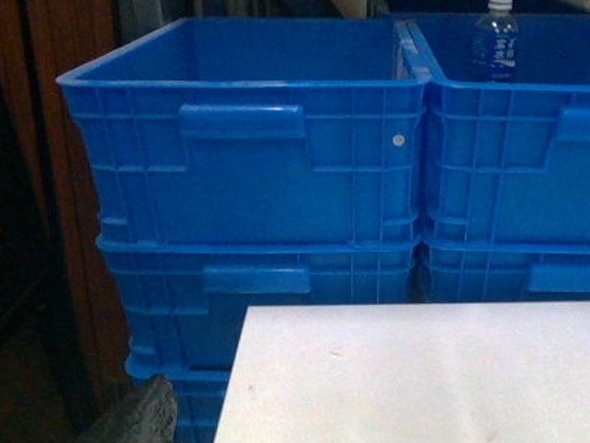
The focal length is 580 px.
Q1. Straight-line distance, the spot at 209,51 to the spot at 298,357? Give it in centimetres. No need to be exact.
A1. 56 centimeters

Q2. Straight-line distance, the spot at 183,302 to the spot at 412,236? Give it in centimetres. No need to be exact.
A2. 24 centimeters

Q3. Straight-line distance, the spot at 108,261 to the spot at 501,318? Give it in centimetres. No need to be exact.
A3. 38 centimeters

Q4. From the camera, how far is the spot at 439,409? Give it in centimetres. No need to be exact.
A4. 43 centimeters

